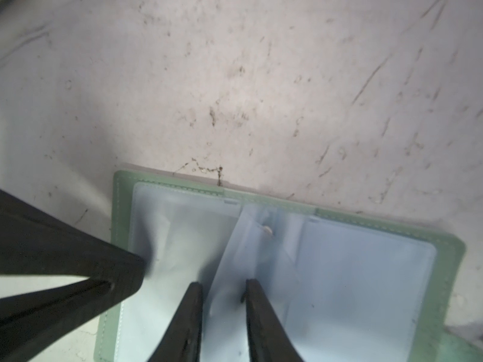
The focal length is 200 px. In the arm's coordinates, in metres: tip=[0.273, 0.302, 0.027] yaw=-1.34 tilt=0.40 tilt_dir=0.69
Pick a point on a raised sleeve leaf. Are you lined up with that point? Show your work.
Raised sleeve leaf: pixel (228, 251)
Going straight down, the gripper lands at: (225, 286)
Offset right in the image ≈ 0.001 m
Offset up in the image ≈ 0.016 m
Image right, in the arm's axes = (cos(yaw), sin(yaw)) = (cos(-1.34), sin(-1.34)) = (0.229, -0.973)
Image up, in the arm's axes = (-sin(yaw), cos(yaw)) = (0.973, 0.229)
Move = offset right · image right + offset up · image up = 0.001 · (0.229, -0.973) + 0.016 · (0.973, 0.229) = (0.016, 0.003) m
Goal = tip + move = (0.273, 0.302) + (0.016, 0.003) = (0.289, 0.305) m
Distance to move = √(0.016² + 0.003²) = 0.016 m
Lined up (within 0.02 m)? 0.016 < 0.02, so yes
